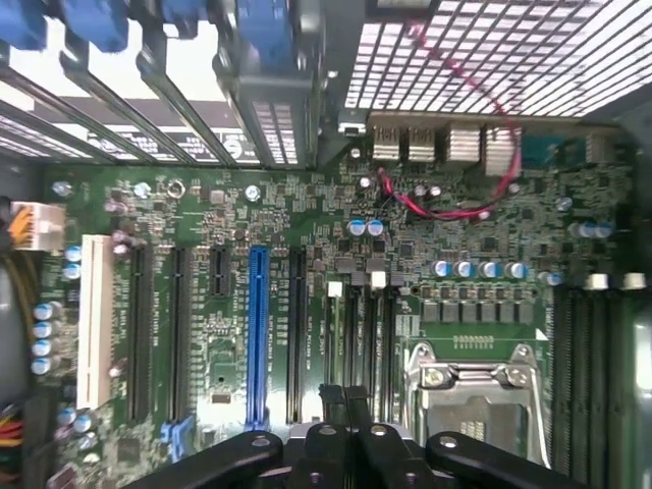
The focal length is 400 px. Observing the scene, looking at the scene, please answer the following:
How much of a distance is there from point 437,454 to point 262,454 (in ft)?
0.13

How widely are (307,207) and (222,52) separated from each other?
116 mm

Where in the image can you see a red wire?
(465, 214)

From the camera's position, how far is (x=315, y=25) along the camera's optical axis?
0.11 meters

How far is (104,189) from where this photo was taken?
0.702ft

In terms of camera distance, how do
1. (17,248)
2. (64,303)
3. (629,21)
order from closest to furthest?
(629,21), (17,248), (64,303)

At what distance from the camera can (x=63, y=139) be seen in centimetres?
17.1

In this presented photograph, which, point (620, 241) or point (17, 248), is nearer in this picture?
point (17, 248)

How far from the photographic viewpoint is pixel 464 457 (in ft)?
0.28

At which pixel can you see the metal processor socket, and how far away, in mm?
[474, 392], 212 mm

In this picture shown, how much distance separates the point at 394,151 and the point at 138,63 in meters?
0.13

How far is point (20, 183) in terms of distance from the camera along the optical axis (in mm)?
205

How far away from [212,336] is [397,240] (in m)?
0.11

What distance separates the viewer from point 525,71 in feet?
0.46

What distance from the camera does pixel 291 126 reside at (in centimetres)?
14.6

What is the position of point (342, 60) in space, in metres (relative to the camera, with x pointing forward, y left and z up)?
(0.136, -0.006, 0.064)

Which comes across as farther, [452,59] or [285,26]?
[452,59]

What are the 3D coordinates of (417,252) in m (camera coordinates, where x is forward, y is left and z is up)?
(0.220, -0.050, -0.002)

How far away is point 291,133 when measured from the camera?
15.5 cm
